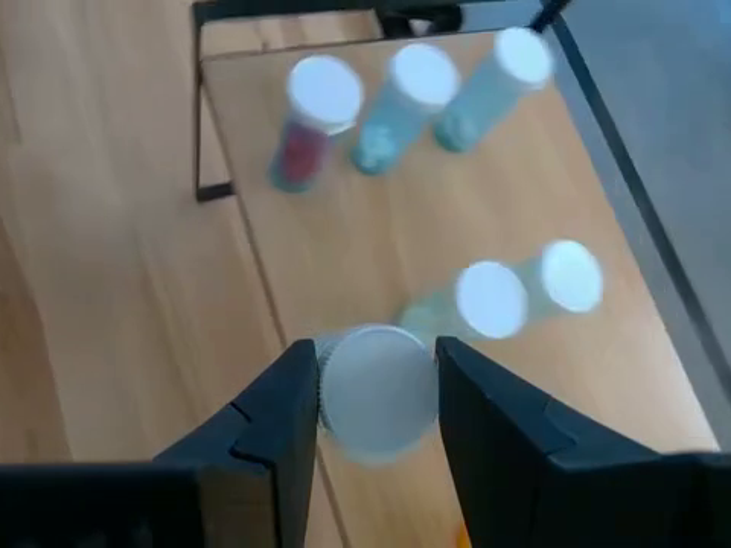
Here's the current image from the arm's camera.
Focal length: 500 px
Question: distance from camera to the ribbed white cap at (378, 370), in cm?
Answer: 10.0

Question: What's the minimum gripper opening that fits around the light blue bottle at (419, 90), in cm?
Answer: 2.2

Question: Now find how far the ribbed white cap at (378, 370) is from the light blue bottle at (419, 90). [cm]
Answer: 12.1

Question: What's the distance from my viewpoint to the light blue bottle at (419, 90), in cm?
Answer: 18.1

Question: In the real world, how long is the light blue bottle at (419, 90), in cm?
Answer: 6.1

